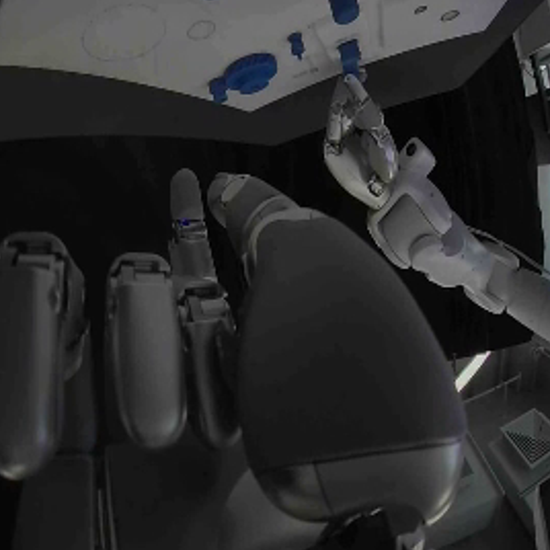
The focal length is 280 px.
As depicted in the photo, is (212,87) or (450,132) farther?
(450,132)

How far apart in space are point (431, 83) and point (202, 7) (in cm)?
59.7

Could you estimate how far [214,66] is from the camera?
0.797 ft

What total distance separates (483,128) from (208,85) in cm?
147.4

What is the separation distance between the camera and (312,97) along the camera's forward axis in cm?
45.2

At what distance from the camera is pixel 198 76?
0.252m

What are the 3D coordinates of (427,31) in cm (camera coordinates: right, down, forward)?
(19.2, -22.7, 25.5)

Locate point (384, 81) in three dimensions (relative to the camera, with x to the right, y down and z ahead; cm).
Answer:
(21.3, -28.6, 44.9)

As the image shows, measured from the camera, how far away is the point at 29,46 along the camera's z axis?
105 mm

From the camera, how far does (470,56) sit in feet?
1.235

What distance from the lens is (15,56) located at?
0.341ft

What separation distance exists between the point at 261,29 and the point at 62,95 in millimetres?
185

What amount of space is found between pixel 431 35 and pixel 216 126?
36.1 centimetres

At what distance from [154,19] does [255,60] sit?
12.2cm

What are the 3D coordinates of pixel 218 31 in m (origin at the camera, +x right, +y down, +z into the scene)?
(-0.043, -0.160, 0.188)

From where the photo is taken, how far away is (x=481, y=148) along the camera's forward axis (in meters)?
1.149

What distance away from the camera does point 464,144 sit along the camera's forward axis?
46.21 inches

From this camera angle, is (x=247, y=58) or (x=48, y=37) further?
(x=247, y=58)

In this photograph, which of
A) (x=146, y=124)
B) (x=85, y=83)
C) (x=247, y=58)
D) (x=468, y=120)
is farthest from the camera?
(x=468, y=120)

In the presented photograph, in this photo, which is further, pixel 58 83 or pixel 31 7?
pixel 58 83

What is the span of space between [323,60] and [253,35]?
5.06 inches

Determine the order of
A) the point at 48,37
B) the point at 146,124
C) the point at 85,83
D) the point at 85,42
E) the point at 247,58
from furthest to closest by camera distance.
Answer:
1. the point at 146,124
2. the point at 247,58
3. the point at 85,83
4. the point at 85,42
5. the point at 48,37

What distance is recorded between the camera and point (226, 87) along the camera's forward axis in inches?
10.80
